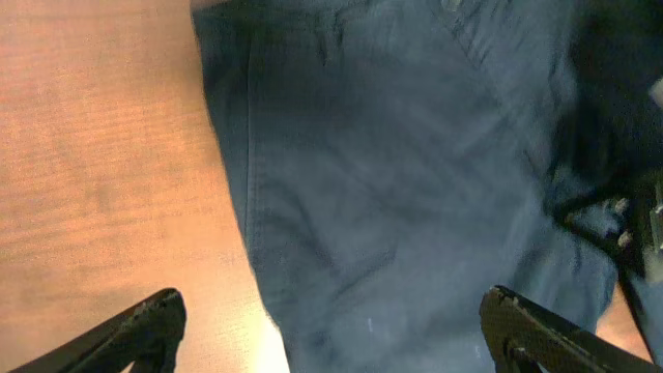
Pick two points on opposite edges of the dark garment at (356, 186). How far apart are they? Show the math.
True size ≈ 27.6 cm
Opposite edges: (234, 205), (553, 156)
Size in the image = sqrt((553 - 234)^2 + (205 - 156)^2) = 323 px
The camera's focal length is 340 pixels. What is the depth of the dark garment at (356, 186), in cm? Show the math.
Depth = focal length * true size / size in the image = 340 * 27.6 / 323 = 29.1 cm
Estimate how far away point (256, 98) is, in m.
0.26
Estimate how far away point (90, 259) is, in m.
0.23
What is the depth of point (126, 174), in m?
0.24
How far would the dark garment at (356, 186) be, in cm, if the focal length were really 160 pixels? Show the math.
Depth = focal length * true size / size in the image = 160 * 27.6 / 323 = 13.7 cm
